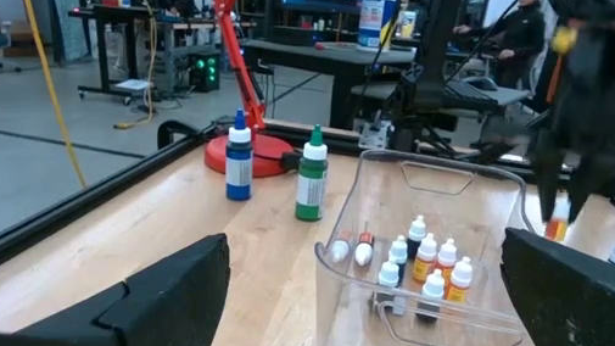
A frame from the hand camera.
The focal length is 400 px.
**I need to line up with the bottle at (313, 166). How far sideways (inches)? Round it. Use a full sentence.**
Lining my fingers up with the bottle at (313, 166) takes a sideways move of 1 in to the left.

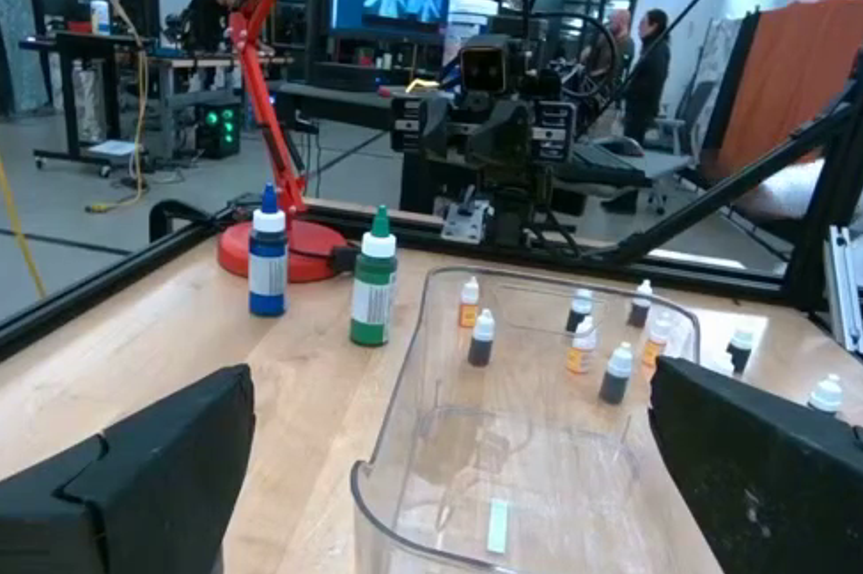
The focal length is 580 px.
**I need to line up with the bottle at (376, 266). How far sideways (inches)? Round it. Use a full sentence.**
Lining my fingers up with the bottle at (376, 266) takes a sideways move of 1 in to the left.

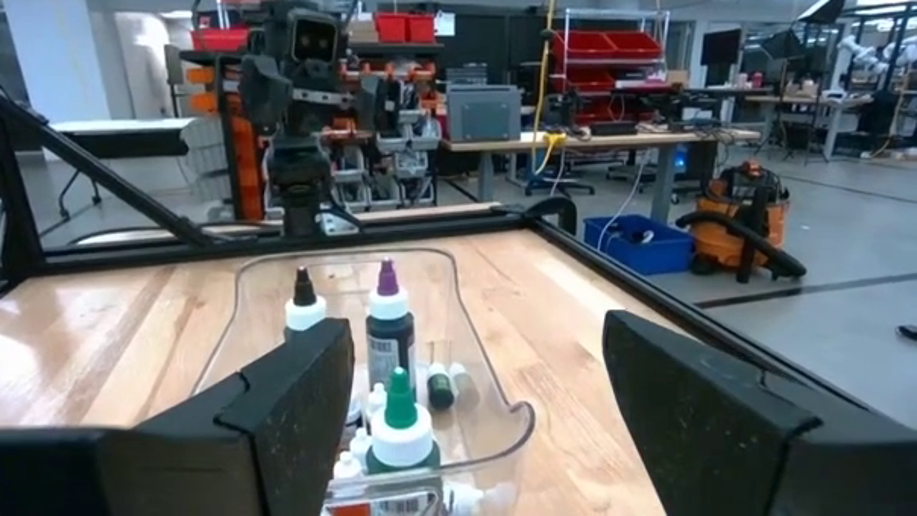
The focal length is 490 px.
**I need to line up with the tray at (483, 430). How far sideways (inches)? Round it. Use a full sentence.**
Lining my fingers up with the tray at (483, 430) takes a sideways move of 1 in to the right.

